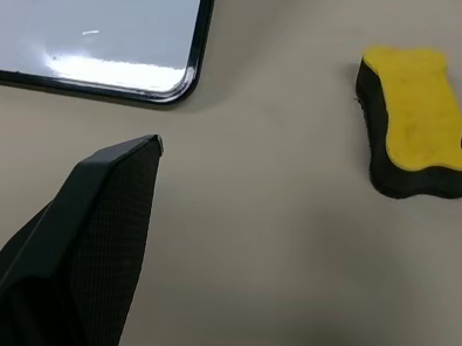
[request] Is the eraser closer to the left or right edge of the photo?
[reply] right
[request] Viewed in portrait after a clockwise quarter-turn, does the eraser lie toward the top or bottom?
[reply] bottom
